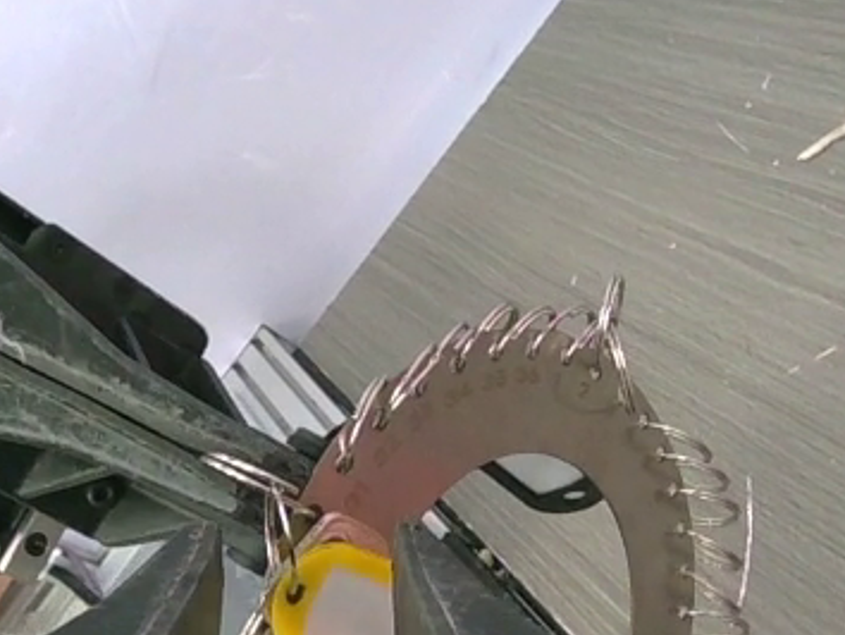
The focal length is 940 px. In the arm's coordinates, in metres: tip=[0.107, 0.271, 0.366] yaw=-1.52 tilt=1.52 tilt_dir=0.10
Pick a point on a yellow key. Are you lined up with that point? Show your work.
Yellow key: at (328, 605)
Spot straight below the gripper: (333, 562)
Error right in the picture ≈ -0.005 m
Error up in the picture ≈ -0.005 m
Picture right, in the arm's axes = (cos(yaw), sin(yaw)) = (cos(-1.52), sin(-1.52)) = (0.051, -0.999)
Picture up, in the arm's axes = (-sin(yaw), cos(yaw)) = (0.999, 0.051)
Move = error right × picture right + error up × picture up = -0.005 × (0.051, -0.999) + (-0.005) × (0.999, 0.051) = (-0.005, 0.005) m
Target = tip + move = (0.107, 0.271) + (-0.005, 0.005) = (0.102, 0.276) m
Length of the move = √((-0.005)² + 0.005²) = 0.007 m
Lined up (within 0.02 m)? 0.007 < 0.02, so yes
